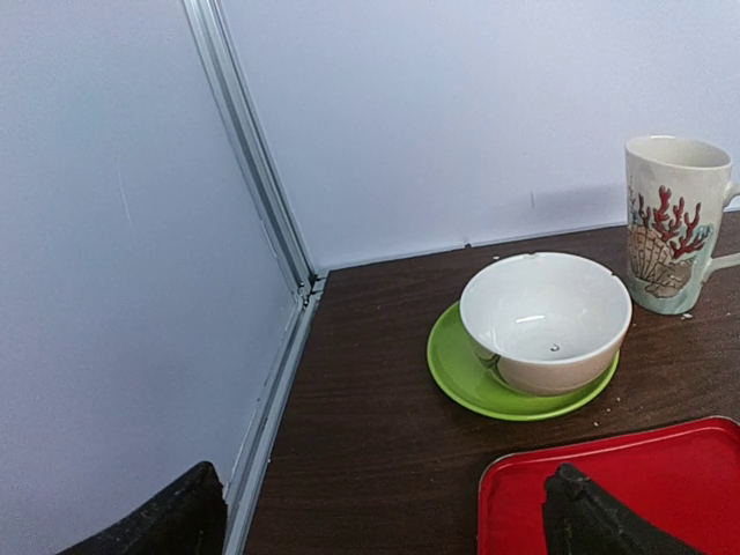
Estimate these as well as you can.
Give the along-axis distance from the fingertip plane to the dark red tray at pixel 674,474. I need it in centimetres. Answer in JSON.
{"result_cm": 5.0}

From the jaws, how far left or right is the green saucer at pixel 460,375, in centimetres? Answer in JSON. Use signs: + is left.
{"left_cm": -5.8}

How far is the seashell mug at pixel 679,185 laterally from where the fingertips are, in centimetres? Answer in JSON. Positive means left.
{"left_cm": -21.0}

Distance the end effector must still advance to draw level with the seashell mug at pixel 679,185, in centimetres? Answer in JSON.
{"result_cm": 16.3}

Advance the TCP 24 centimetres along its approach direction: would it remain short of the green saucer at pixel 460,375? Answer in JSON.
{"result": false}

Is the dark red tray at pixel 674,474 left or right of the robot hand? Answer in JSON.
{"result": "right"}

